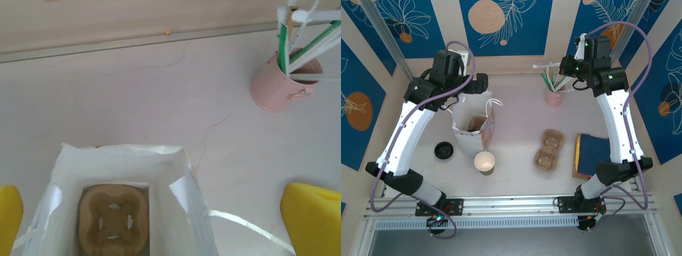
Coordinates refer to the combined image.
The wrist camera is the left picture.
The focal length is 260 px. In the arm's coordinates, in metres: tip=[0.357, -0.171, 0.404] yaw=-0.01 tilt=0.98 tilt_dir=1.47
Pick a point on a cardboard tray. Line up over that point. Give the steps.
Cardboard tray: pixel (114, 216)
Going straight down, the gripper lands at: (122, 238)
Gap right in the picture ≈ -0.015 m
Gap up in the picture ≈ 0.034 m
Picture right, in the arm's axes = (cos(yaw), sin(yaw)) = (cos(-0.01), sin(-0.01)) = (1.000, -0.010)
Picture up, in the arm's axes = (-sin(yaw), cos(yaw)) = (0.010, 1.000)
Move = gap right · picture right + gap up · picture up = -0.015 · (1.000, -0.010) + 0.034 · (0.010, 1.000) = (-0.015, 0.034) m
New position = tip + move = (0.357, -0.171) + (-0.015, 0.034) = (0.342, -0.137) m
Length of the move = √((-0.015)² + 0.034²) = 0.037 m
Lined up before moving (within 0.02 m)? 0.037 ≥ 0.02, so no
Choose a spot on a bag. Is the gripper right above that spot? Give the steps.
Bag: pixel (120, 153)
Going straight down, the gripper lands at: (122, 238)
Gap right in the picture ≈ -0.011 m
Gap up in the picture ≈ 0.065 m
Picture right, in the arm's axes = (cos(yaw), sin(yaw)) = (cos(-0.01), sin(-0.01)) = (1.000, -0.010)
Picture up, in the arm's axes = (-sin(yaw), cos(yaw)) = (0.010, 1.000)
Move = gap right · picture right + gap up · picture up = -0.011 · (1.000, -0.010) + 0.065 · (0.010, 1.000) = (-0.010, 0.065) m
New position = tip + move = (0.357, -0.171) + (-0.010, 0.065) = (0.347, -0.106) m
Length of the move = √((-0.010)² + 0.065²) = 0.066 m
Lined up (within 0.02 m)? 0.066 ≥ 0.02, so no
